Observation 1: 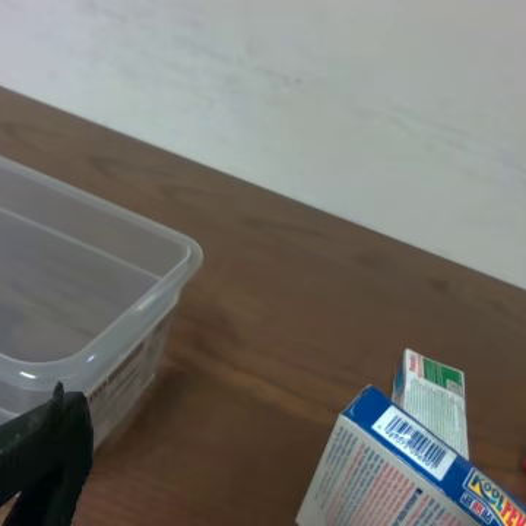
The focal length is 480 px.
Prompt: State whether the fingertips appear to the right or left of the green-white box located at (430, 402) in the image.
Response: left

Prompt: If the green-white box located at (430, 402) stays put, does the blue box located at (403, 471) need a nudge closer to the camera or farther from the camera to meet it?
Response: farther

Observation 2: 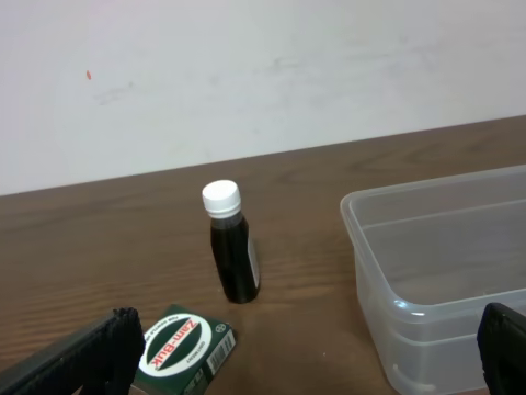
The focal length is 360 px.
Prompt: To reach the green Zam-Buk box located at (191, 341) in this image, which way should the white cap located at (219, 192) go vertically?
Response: down

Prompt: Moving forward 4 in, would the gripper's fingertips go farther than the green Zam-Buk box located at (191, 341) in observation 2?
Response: no

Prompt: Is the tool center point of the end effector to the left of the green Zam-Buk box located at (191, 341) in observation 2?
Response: no

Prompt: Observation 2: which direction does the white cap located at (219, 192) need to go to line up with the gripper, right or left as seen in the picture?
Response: right

